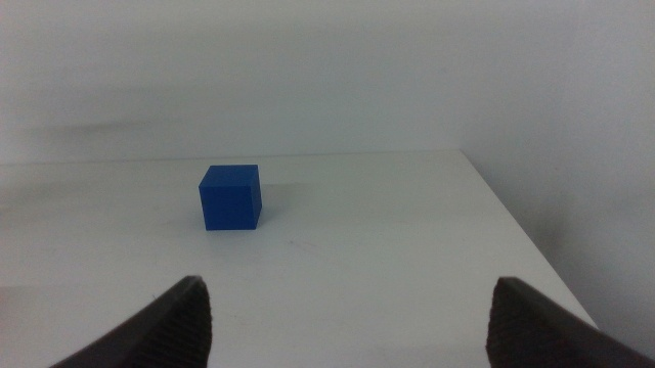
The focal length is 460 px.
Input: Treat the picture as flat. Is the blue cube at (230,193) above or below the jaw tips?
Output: In the picture, the blue cube at (230,193) is above the jaw tips.
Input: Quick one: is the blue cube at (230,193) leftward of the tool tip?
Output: yes
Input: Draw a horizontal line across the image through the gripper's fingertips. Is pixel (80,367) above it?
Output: No.
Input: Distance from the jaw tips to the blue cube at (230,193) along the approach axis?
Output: It's 0.323 meters.
